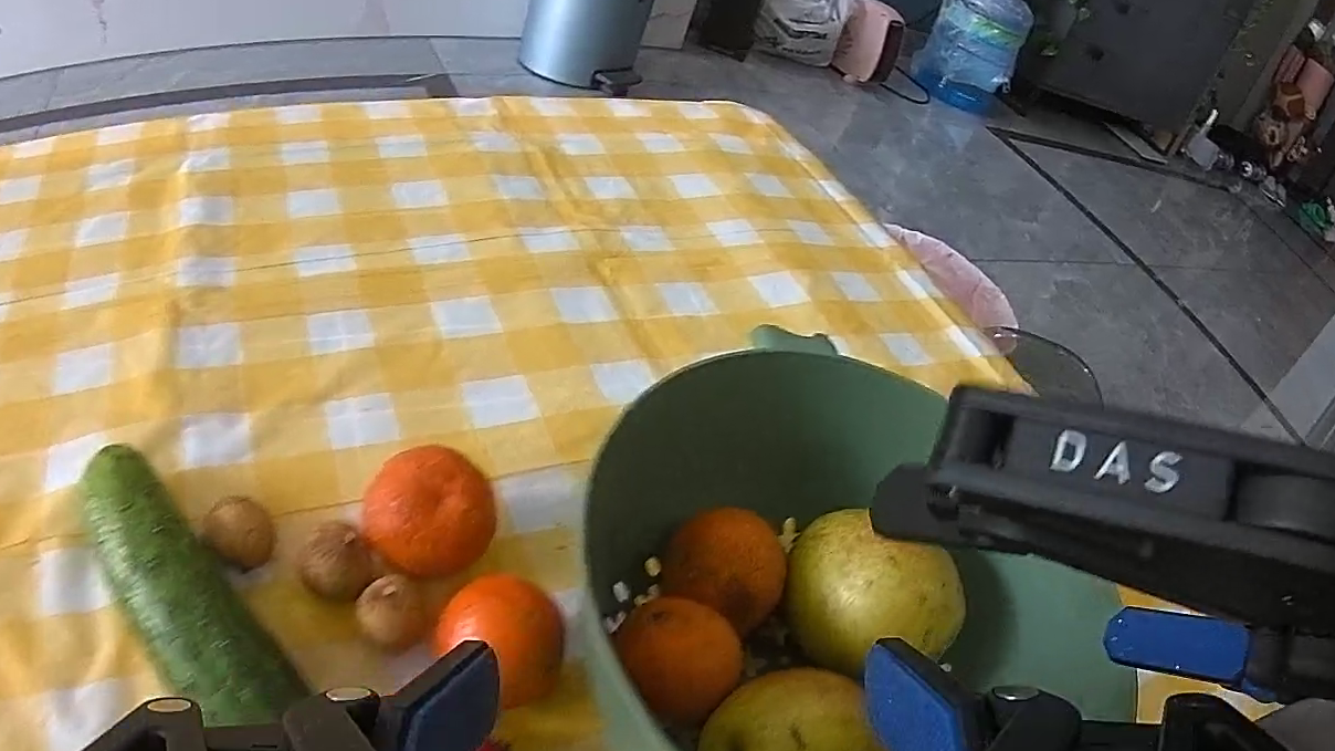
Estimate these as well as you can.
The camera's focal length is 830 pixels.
If this image were shown on a transparent display and viewed from its front, is the orange @ 429,515 to the right or left of the cucumber?
right
Is the cucumber the wrong answer to 'which is more to the right in this image, the cucumber or the orange @ 429,515?'
yes
